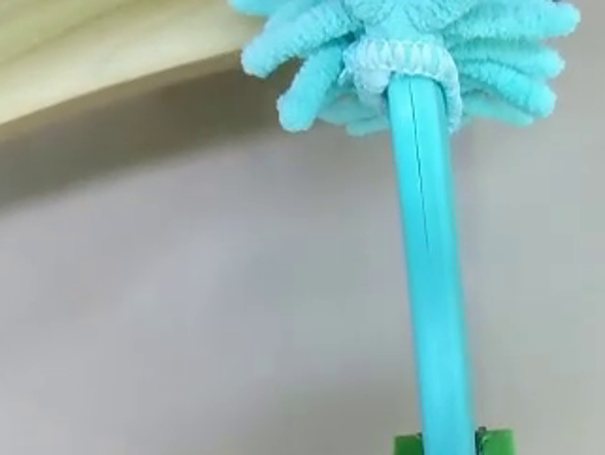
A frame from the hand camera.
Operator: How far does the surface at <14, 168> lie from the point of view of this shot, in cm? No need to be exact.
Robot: 37 centimetres from the camera.
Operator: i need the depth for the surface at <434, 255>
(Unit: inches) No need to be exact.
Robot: It's roughly 5 inches from the lens.
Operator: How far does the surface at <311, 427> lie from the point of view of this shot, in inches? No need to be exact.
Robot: The depth is 14 inches.
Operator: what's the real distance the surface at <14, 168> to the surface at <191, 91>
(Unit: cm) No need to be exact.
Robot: It's about 11 centimetres.
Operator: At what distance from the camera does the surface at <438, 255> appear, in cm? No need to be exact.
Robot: 12 centimetres.
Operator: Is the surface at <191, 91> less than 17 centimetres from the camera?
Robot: No
